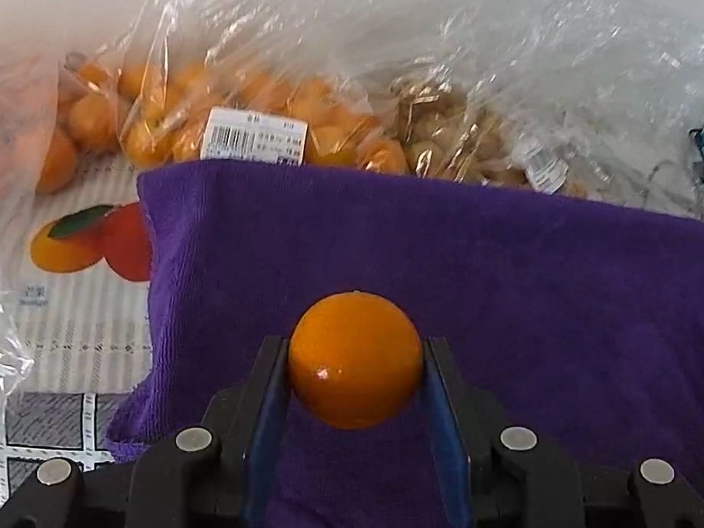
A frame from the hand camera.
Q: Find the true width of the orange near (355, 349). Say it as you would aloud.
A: thirty-two millimetres
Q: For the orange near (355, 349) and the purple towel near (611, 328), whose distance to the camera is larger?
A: the purple towel
